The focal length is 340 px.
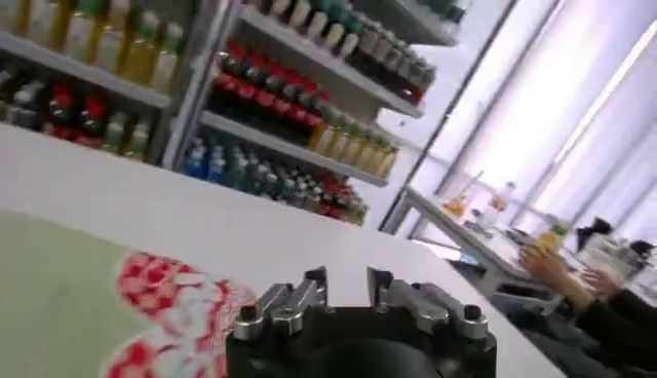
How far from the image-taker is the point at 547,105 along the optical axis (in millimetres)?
2848

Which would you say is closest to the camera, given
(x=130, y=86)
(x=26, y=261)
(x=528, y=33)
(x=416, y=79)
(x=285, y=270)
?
(x=26, y=261)

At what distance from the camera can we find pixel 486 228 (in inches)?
50.91

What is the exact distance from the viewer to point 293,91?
1.263 m

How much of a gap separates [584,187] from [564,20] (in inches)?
70.94

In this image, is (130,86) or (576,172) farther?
(576,172)

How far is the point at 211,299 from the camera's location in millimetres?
294

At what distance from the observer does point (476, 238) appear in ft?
3.840

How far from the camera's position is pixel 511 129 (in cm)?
280.9

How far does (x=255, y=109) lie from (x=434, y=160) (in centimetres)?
179.5

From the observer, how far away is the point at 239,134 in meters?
1.197

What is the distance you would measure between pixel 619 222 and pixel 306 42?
14.988 ft

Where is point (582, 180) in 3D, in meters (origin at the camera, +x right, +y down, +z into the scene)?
(2.581, -0.136, 3.427)

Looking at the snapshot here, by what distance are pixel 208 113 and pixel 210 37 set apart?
0.251 meters

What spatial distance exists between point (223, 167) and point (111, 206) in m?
0.945

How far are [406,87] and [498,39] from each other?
1.359m

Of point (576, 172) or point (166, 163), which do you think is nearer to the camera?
point (166, 163)

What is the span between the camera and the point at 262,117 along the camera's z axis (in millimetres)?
1258

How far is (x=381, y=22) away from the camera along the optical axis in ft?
5.342

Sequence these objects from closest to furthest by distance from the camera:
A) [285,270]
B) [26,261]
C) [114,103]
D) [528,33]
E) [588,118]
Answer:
[26,261], [285,270], [114,103], [528,33], [588,118]

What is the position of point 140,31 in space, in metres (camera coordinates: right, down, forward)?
(-0.561, -0.480, 0.994)

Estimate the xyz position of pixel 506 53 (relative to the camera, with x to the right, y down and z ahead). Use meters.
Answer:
(1.293, -1.020, 2.457)
